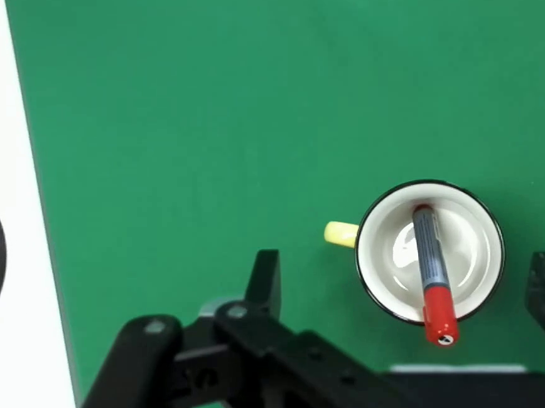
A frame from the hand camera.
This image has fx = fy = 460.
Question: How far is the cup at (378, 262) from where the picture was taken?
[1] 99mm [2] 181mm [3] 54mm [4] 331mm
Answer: 4

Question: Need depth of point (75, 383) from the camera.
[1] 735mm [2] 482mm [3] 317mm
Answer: 2

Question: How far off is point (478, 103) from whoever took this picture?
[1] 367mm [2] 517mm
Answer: 1

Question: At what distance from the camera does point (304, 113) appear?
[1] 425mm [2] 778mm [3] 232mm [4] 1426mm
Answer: 1

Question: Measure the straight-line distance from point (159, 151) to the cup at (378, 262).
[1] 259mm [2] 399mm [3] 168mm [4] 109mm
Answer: 1

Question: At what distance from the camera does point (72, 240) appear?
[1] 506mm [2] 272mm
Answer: 1

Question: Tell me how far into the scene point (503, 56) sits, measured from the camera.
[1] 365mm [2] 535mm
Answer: 1

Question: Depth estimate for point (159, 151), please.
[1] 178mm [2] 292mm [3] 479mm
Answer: 3

